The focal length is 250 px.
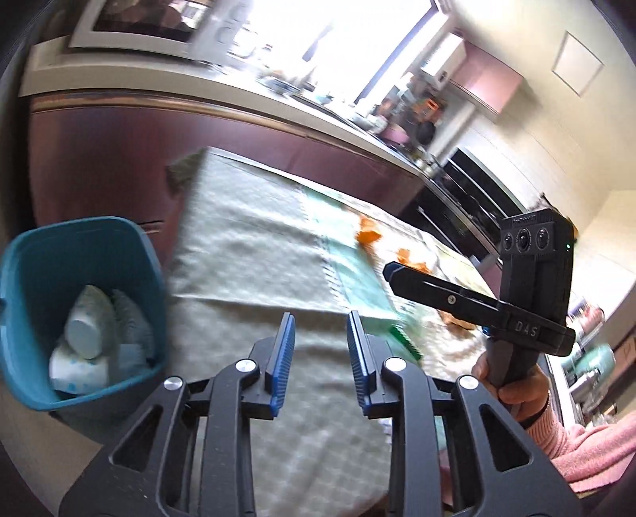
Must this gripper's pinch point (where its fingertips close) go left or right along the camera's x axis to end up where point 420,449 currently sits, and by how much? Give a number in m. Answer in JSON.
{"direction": "right", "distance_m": 0.025}

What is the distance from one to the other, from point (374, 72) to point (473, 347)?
1.994 meters

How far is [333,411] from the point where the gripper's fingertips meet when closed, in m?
0.083

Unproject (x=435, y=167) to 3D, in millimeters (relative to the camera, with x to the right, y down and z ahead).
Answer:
(1063, -825, 1974)

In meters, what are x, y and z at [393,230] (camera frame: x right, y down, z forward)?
(0.160, -0.058, 0.517)

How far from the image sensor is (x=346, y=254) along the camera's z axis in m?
0.324

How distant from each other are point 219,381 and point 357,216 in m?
0.411

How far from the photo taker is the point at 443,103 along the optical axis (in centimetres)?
187.6

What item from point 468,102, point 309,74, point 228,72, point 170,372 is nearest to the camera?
point 170,372

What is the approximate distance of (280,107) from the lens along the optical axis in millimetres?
517

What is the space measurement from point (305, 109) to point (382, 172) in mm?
777

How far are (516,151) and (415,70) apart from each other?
122.2 cm

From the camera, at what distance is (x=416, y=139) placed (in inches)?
80.25

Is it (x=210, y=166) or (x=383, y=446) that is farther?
(x=210, y=166)

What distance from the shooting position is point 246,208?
10.43 inches

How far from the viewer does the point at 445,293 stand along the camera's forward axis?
0.129 m

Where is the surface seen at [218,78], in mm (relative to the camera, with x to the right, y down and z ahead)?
(-213, -373, 378)

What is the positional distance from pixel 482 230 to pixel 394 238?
165.7cm

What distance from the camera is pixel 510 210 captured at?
1711 millimetres

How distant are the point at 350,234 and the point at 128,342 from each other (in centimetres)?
34.5

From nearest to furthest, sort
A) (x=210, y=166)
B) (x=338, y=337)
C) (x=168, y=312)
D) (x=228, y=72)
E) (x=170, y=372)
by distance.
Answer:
(x=170, y=372), (x=168, y=312), (x=338, y=337), (x=210, y=166), (x=228, y=72)

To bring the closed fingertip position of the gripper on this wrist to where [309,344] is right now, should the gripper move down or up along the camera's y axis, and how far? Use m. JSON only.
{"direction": "down", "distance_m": 0.035}

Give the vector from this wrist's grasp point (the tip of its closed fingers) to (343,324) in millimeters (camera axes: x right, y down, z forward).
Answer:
(22, 29, 93)

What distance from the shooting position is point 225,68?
0.528 m

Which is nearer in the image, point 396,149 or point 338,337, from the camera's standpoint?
point 338,337

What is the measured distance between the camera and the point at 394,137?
185.1 centimetres
